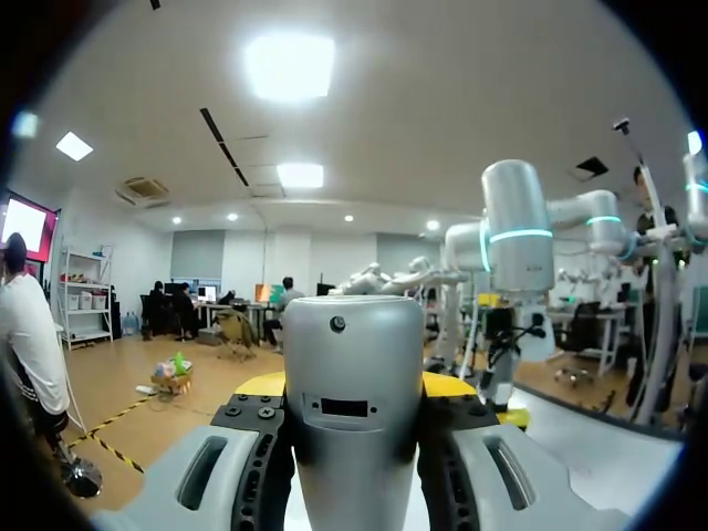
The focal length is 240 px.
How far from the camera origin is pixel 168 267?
13.705 ft

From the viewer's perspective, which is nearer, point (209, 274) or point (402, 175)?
point (402, 175)

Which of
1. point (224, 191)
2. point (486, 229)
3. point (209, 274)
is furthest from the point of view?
point (209, 274)

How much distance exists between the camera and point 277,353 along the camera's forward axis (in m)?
3.576

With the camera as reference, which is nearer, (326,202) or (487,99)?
(487,99)

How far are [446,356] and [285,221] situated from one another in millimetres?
3896

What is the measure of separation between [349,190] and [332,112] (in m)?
1.753

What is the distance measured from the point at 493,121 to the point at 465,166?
0.962m

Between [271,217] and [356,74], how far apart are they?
3.481 metres

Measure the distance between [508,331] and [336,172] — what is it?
10.120 ft

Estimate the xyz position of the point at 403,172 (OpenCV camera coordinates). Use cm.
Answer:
(58.4, -137.1, 290.9)

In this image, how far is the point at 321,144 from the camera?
7.476ft

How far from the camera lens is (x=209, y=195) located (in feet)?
10.412

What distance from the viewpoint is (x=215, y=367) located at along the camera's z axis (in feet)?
8.084

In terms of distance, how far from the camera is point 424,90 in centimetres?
142.4

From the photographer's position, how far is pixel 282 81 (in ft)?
4.096

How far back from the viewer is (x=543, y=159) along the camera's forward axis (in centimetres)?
196.6

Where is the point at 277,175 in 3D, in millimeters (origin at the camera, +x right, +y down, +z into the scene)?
(-1147, -1369, 2910)

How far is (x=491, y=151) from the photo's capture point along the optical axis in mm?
2116

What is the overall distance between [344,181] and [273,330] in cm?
268.5

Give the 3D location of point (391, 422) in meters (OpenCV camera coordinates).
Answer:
(0.010, 0.049, 0.066)

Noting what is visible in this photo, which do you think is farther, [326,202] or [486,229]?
[326,202]

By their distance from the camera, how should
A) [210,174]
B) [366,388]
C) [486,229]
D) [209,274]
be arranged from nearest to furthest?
1. [366,388]
2. [486,229]
3. [210,174]
4. [209,274]
